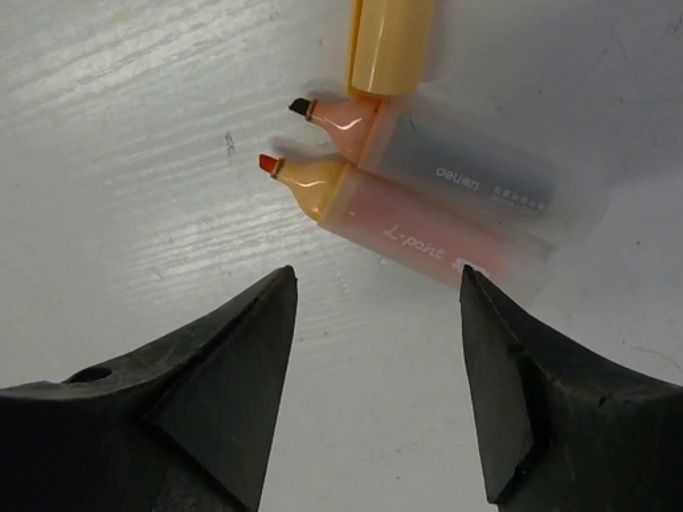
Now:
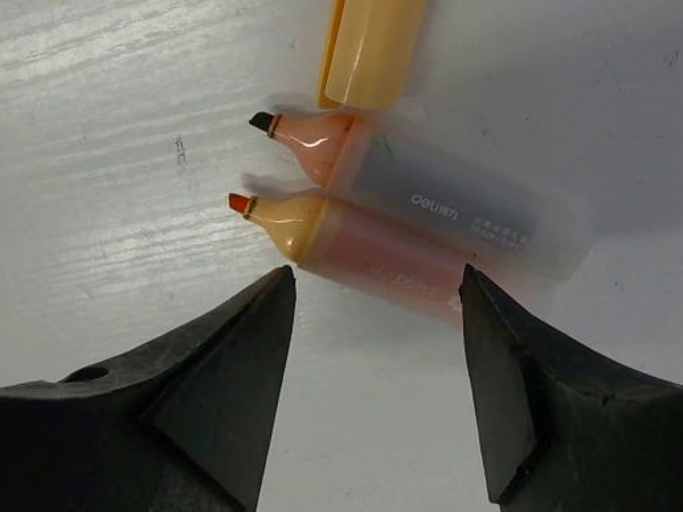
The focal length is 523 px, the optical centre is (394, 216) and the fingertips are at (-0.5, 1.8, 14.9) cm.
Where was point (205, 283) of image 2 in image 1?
[258, 261]
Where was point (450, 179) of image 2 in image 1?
[470, 152]
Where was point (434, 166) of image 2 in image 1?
[455, 140]
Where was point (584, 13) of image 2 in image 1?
out of view
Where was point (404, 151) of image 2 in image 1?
[428, 128]
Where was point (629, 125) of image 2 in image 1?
[638, 90]
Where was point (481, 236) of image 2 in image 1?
[500, 204]
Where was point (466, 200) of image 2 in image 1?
[486, 172]
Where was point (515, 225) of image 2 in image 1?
[533, 193]
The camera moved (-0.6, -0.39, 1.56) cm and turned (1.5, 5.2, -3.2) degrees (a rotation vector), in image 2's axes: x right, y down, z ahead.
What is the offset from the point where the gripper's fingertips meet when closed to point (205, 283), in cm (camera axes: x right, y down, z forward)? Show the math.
In image 1: (258, 261)
Lens distortion: small
Without the rotation = (258, 261) rotated by (-1.5, -5.2, 3.2) degrees = (203, 267)
Disparity in y = 267 − 283 = -16 px
Pixels from centre = 267 − 216 = 51 px
Depth = (focal length × move down − pixels from centre × move ahead) / disparity = (523 × (-0.39) − 51 × 1.56) / (-16) = (-203.97 − 79.56) / (-16) = -283.53 / (-16) = 17.7 cm
Right of the camera = (x − centre x) × depth / focal length = (205 − 394) × 17.7 / 523 = -6.4 cm
Down from the camera = (y − centre y) × depth / focal length = (283 − 216) × 17.7 / 523 = 2.3 cm
From the fingertips = (right, down, depth) − fingertips = (-6.4, 2.3, 17.7) − (-0.5, 1.8, 14.9) = (-5.9, 0.5, 2.8) cm
Would closing now pinch that exact spot? no
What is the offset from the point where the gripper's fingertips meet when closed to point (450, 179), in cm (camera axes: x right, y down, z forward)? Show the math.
In image 1: (470, 152)
Lens distortion: small
Without the rotation = (470, 152) rotated by (-1.5, -5.2, 3.2) degrees = (425, 169)
Disparity in x = 425 − 450 = -25 px
Pixels from centre = 425 − 394 = 31 px
Depth = (focal length × move right − pixels from centre × move ahead) / disparity = (523 × (-0.6) − 31 × 1.56) / (-25) = (-313.8 − 48.36) / (-25) = -362.16 / (-25) = 14.5 cm
Right of the camera = (x − centre x) × depth / focal length = (450 − 394) × 14.5 / 523 = 1.6 cm
Down from the camera = (y − centre y) × depth / focal length = (179 − 216) × 14.5 / 523 = -1.0 cm
From the fingertips = (right, down, depth) − fingertips = (1.6, -1.0, 14.5) − (-0.5, 1.8, 14.9) = (2.1, -2.8, -0.4) cm
Would closing now pinch that exact spot? no
